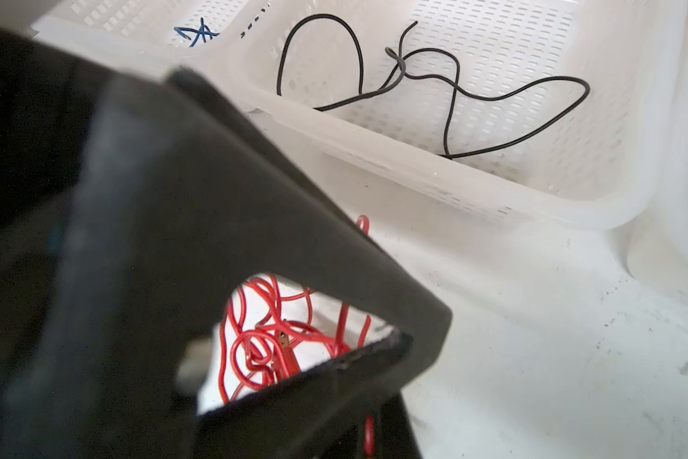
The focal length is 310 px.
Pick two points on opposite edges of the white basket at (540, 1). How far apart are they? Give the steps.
Actual size ~ 26.7 cm
Edge pixels: (248, 33), (674, 80)
Size in the image = sqrt((674 - 248)**2 + (80 - 33)**2) = 429 px
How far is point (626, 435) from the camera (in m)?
0.19
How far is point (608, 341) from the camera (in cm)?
21.0
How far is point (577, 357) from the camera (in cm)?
20.8
